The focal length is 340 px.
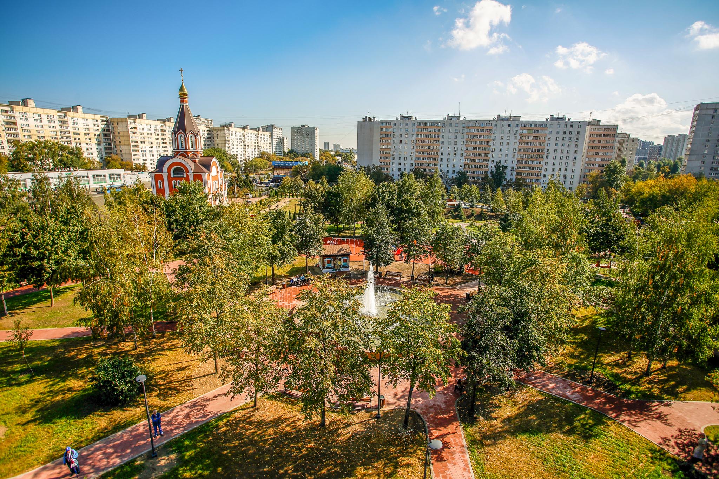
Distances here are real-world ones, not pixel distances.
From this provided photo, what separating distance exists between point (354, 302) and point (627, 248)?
2278 centimetres

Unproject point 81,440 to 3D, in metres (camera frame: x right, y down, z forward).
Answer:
(-11.09, 8.02, 13.38)

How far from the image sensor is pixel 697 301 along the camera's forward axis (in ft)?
53.3

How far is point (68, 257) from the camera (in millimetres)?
22891

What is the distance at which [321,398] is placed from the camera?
1235cm

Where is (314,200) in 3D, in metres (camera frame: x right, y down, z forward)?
(-6.52, -5.54, 48.16)

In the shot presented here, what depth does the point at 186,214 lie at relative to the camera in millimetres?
35812

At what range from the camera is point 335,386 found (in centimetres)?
1310

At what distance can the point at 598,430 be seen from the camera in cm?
1454

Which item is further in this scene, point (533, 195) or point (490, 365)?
point (533, 195)

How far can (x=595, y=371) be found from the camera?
726 inches

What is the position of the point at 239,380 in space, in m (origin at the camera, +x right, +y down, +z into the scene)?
(-4.94, 5.78, 13.79)

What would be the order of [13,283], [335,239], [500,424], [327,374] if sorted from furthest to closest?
1. [335,239]
2. [13,283]
3. [500,424]
4. [327,374]

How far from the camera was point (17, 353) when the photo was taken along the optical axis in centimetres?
1862

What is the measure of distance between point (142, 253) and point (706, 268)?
101ft

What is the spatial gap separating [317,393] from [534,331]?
979cm

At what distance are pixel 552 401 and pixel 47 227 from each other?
32.2m

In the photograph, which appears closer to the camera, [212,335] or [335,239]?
[212,335]

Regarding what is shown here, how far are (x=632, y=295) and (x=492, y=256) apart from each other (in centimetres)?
774

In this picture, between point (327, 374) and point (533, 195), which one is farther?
point (533, 195)

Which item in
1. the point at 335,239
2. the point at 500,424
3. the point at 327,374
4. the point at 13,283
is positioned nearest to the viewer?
the point at 327,374

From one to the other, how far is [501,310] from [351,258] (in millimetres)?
24298

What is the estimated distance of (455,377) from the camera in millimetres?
17969
